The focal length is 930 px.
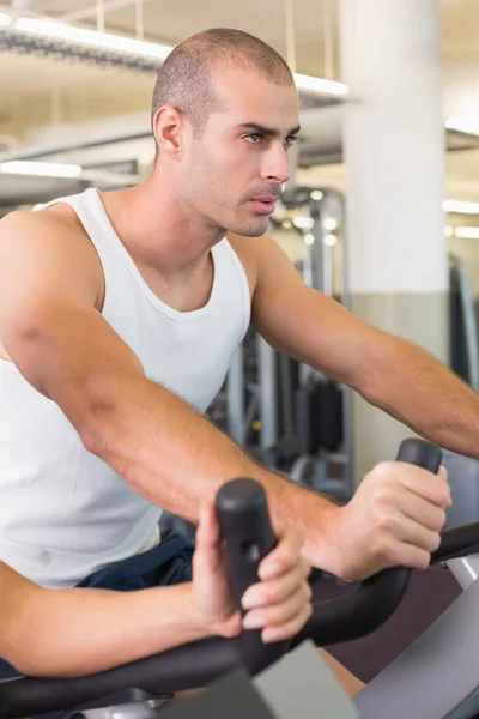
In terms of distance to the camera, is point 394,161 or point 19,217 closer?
point 19,217

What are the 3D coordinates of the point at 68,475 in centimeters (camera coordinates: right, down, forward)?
(-22, 15, 121)

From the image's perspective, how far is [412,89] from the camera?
4.72 metres

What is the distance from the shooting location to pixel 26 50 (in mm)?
4238

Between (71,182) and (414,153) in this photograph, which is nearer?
(414,153)

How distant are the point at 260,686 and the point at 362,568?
224 millimetres

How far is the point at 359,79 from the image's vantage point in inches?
191

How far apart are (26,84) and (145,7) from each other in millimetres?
2931

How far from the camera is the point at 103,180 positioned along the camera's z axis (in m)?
10.4

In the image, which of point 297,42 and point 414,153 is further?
point 297,42

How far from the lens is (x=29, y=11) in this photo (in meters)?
4.77

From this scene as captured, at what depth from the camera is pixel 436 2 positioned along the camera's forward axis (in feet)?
15.5

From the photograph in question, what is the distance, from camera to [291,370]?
18.7 ft

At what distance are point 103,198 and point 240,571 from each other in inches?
34.3

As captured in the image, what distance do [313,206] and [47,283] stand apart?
15.4 feet

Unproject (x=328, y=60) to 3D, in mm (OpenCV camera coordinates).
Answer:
(762, -2553, 7977)

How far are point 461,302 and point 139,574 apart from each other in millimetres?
4076

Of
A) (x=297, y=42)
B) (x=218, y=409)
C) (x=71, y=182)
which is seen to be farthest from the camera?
(x=71, y=182)

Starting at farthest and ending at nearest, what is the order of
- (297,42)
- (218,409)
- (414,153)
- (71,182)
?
1. (71,182)
2. (297,42)
3. (218,409)
4. (414,153)

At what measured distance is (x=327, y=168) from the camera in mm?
12156

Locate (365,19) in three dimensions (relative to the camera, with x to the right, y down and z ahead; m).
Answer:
(0.64, -1.72, 4.73)

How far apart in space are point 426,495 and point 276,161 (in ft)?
2.04

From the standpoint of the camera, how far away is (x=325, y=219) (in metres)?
5.58
